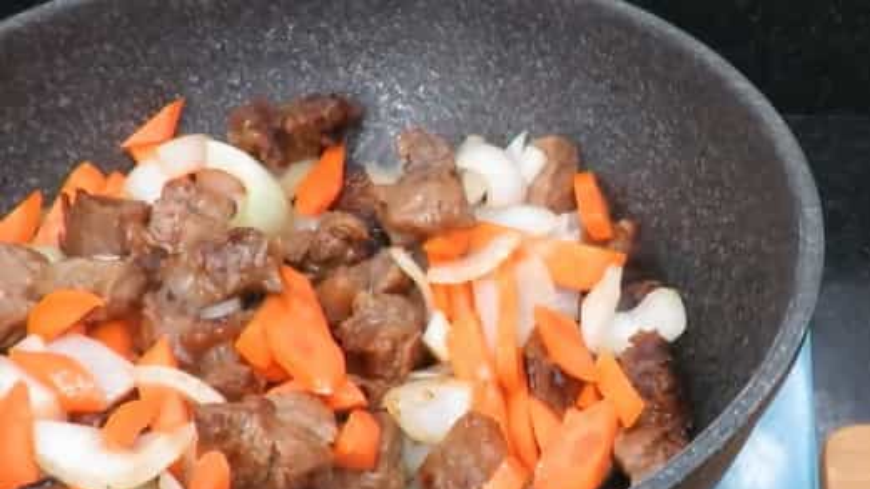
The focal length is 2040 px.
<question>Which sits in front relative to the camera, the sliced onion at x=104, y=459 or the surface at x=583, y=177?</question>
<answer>sliced onion at x=104, y=459</answer>
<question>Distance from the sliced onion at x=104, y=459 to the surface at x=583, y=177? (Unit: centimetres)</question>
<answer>22.7</answer>
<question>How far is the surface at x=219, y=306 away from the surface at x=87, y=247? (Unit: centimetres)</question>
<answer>6.3</answer>
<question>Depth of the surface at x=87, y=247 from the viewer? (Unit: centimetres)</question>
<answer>77.5</answer>
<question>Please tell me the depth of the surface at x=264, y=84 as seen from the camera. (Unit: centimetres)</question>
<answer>84.1</answer>
